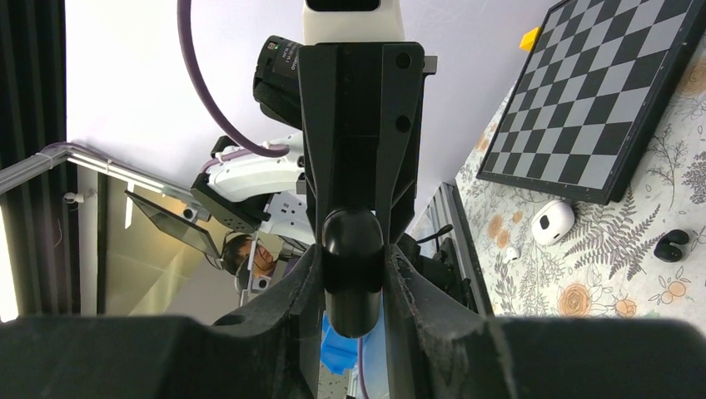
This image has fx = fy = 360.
Range to point x=57, y=217? Tell me briefly.

Somewhere near 2658 millimeters.

Could you tell me how far apart point x=39, y=243 and point x=57, y=217 really are? Tell me briefly.

Roughly 211 millimeters.

How much farther from the camera is point x=548, y=79 than point x=653, y=72? Tell me briefly.

About 186 millimeters.

Range to point x=39, y=243? Tell me briefly.

Maybe 2602 millimeters.

From the camera, how far is point x=42, y=167? Answer in a sentence.

I'd say 834 millimeters.

In this image, which is closer: point x=66, y=243 or point x=661, y=317? Answer in a sentence.

Point x=661, y=317 is closest.

